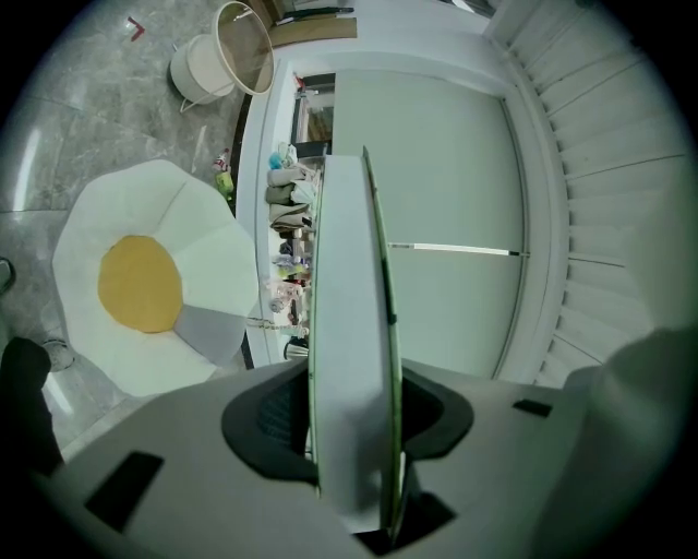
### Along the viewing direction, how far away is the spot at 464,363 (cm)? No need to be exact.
131

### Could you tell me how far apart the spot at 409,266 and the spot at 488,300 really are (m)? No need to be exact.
0.82

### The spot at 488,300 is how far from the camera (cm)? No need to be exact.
120

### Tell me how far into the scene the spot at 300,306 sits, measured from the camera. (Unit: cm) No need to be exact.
155

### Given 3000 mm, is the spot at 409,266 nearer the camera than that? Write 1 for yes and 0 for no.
1

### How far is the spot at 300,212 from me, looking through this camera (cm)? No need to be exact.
102

